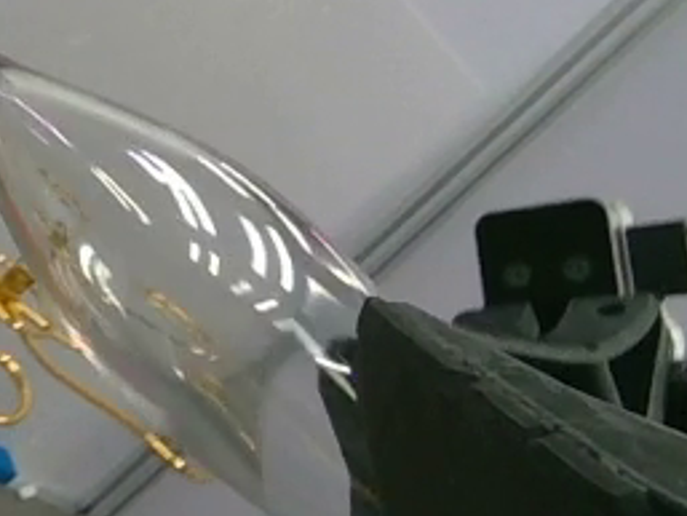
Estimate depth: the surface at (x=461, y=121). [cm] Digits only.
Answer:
115.5
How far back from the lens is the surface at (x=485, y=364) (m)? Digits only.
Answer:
0.125
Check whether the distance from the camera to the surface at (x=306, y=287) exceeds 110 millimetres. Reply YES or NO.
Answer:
YES
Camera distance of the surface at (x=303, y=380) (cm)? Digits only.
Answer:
23.5
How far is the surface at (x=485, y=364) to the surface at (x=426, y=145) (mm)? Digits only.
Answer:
1035
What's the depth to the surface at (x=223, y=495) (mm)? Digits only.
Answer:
1170
